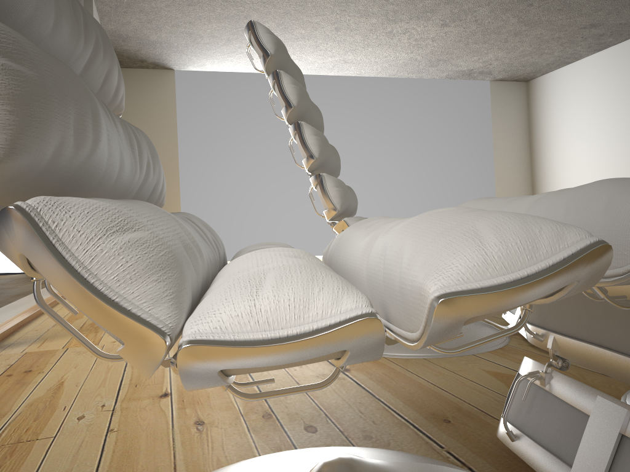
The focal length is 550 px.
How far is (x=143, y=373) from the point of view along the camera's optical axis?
0.35m

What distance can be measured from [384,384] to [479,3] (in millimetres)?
4894

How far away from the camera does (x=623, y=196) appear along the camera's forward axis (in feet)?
1.39

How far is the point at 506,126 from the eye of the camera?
8193 millimetres

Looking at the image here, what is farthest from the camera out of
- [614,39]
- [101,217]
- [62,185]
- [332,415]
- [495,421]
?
[614,39]

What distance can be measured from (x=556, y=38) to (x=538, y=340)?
21.3 feet

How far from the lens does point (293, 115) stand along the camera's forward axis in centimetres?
159

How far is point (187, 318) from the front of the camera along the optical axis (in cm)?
35

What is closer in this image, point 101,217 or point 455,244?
point 101,217

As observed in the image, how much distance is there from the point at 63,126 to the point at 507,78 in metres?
8.51

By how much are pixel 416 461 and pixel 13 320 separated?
2.11m

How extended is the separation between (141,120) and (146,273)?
684 cm

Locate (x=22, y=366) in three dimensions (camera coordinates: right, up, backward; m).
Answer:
(-0.86, -0.43, -1.60)

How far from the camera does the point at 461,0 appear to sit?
5.15 metres

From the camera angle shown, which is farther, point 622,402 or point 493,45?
point 493,45

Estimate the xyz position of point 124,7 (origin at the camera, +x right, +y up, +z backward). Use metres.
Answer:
(-1.72, 1.92, -4.92)

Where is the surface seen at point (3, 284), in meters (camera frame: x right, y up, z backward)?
(-1.24, -0.26, -2.18)

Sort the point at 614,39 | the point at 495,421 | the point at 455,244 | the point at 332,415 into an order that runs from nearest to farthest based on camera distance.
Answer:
the point at 455,244, the point at 495,421, the point at 332,415, the point at 614,39

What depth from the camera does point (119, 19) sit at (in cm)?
521

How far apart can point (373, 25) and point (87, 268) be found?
19.0ft

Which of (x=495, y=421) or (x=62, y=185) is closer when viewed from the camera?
(x=62, y=185)

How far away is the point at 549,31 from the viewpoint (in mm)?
6111

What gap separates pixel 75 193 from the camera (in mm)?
463
